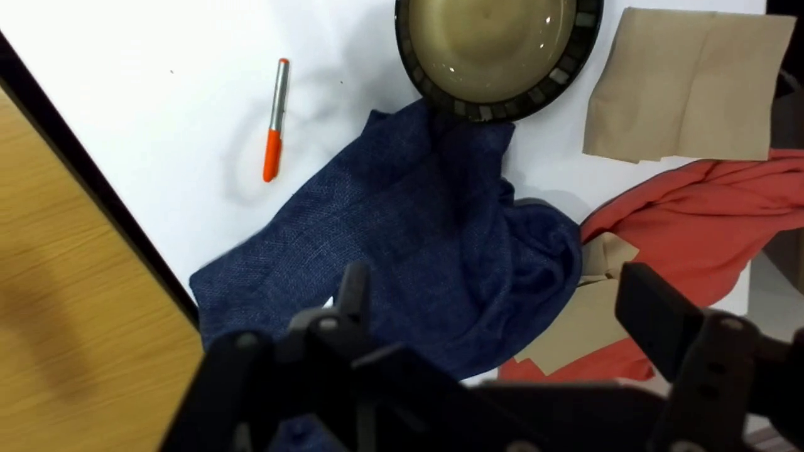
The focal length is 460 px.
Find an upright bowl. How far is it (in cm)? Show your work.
Location: (490, 54)
Edges: (402, 61), (585, 61)
Apparent size = 585 - 402 = 183 px
Real size ≈ 18.9 cm
Depth = focal length × real size / apparent size = 460 × 18.9 / 183 = 47.5 cm
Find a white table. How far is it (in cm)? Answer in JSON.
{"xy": [169, 145], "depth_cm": 50.1}
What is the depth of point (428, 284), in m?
0.540
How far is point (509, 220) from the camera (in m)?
0.560
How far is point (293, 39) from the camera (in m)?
0.467
